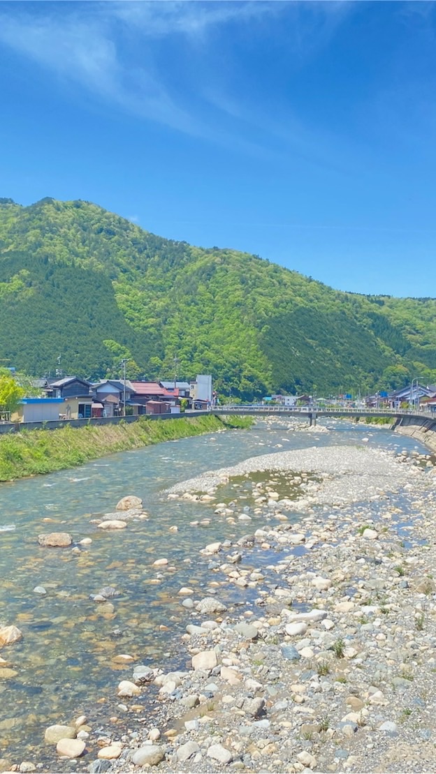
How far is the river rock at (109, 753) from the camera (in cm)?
705.3
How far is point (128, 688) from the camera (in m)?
8.594
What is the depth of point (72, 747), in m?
7.168
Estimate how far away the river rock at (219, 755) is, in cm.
687.9
